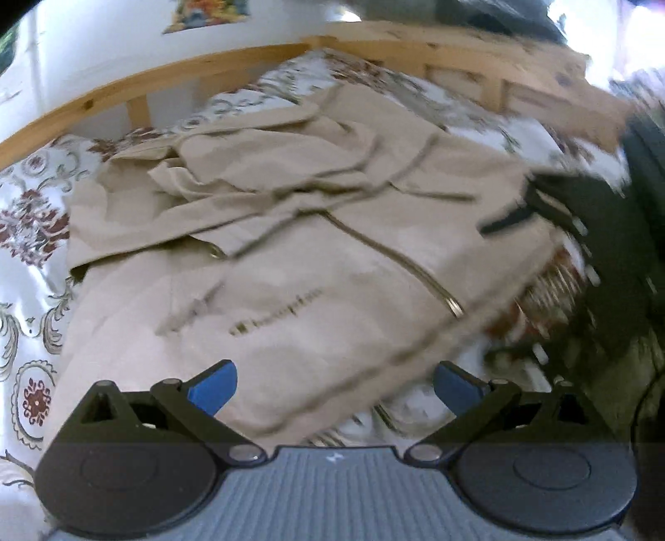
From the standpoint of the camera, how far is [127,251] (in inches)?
10.67

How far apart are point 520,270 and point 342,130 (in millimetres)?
319

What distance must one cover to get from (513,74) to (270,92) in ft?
1.594

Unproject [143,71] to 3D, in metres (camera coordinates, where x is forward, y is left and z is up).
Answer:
(0.429, 0.403, 0.453)

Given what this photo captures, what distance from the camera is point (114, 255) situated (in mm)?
269

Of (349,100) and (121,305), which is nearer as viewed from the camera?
(121,305)

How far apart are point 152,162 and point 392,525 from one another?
487 millimetres

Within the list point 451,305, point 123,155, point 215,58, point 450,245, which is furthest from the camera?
point 215,58

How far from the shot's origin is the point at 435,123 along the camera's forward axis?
42.5 cm

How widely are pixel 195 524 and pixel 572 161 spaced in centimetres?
46.1

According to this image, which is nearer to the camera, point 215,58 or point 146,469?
point 146,469

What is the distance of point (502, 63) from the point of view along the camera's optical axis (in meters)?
0.417

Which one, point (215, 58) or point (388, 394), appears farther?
point (215, 58)

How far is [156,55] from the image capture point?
455 millimetres

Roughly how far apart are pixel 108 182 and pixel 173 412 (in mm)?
469

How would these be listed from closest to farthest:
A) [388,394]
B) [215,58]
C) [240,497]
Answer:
[240,497] → [388,394] → [215,58]

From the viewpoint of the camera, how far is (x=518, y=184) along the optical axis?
329mm

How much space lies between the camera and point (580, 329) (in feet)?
0.437

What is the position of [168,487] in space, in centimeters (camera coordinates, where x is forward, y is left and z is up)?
(4.3, 3.2, -3.8)

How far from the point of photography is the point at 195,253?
272mm

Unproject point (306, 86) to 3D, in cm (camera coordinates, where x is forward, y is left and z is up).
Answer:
(50.9, 5.7, 39.3)

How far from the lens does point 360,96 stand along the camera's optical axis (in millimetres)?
506

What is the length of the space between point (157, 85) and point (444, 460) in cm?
74.1
